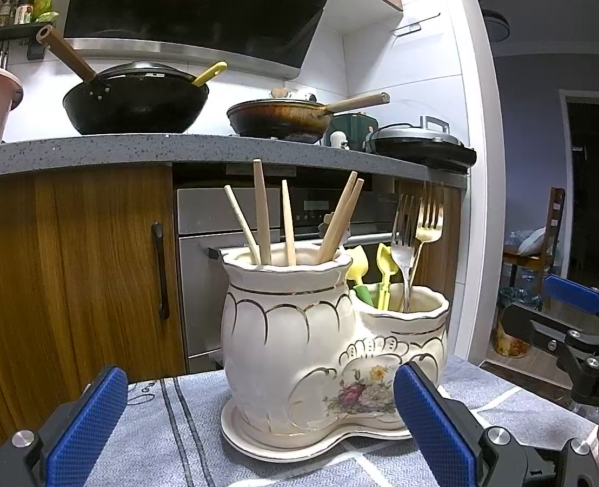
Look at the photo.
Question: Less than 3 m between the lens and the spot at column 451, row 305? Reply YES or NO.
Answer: YES.

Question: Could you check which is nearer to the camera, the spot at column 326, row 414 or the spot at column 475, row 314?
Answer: The spot at column 326, row 414.

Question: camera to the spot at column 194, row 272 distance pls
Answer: Around 0.528 m.

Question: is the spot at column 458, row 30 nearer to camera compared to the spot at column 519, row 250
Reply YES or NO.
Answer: YES.

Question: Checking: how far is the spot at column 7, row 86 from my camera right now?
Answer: Around 0.308 m.

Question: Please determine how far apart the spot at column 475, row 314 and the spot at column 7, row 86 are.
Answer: Around 1.448 m.

